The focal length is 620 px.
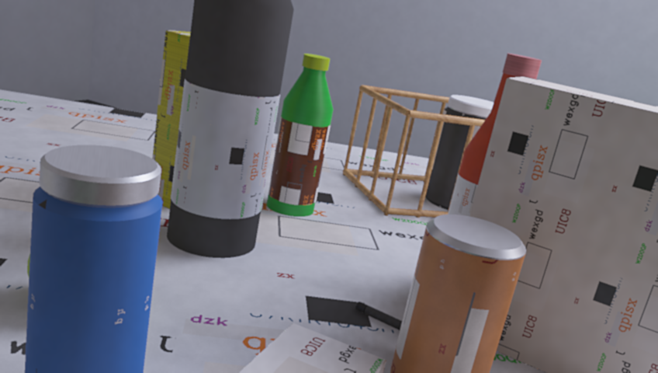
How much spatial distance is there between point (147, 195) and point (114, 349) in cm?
8.2

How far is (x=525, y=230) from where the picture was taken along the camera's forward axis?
0.48 meters

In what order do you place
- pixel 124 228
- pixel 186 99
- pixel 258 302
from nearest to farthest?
pixel 124 228
pixel 258 302
pixel 186 99

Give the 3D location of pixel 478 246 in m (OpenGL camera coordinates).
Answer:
(0.092, -0.037, -0.378)

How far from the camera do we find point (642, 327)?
448 millimetres

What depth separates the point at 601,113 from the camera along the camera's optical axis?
1.435ft

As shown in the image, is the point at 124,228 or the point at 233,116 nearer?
the point at 124,228

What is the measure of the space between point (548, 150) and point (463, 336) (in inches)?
6.32

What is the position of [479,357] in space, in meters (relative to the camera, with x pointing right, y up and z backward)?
(0.098, -0.111, -0.400)

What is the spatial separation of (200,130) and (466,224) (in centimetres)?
25.3

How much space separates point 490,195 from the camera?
48.7 cm

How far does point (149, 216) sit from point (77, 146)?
0.06 m

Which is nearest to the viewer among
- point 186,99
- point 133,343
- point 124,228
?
point 124,228

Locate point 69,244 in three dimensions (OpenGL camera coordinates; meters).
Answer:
(-0.122, -0.027, -0.288)

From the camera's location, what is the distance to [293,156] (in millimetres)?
698

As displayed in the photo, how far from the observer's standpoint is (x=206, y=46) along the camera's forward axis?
52.3 centimetres

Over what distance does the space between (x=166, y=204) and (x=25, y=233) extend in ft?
0.51

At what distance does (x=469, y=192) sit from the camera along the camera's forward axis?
0.56 meters

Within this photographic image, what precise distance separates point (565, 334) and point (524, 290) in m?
0.04

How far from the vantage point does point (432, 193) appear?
864mm

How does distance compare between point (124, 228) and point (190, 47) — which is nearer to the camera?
point (124, 228)

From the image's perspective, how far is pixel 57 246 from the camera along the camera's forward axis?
29.0 centimetres

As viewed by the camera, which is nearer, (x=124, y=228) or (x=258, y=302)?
(x=124, y=228)
